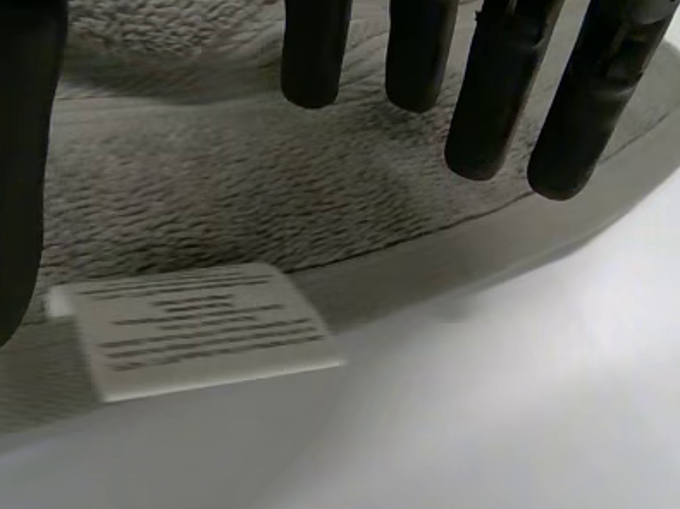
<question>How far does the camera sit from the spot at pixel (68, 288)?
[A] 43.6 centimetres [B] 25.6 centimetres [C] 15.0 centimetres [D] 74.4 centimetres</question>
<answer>C</answer>
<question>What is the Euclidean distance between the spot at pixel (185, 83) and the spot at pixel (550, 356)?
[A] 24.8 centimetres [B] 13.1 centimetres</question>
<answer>B</answer>
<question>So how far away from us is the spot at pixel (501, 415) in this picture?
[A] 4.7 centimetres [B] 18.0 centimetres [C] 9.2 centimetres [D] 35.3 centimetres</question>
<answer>B</answer>
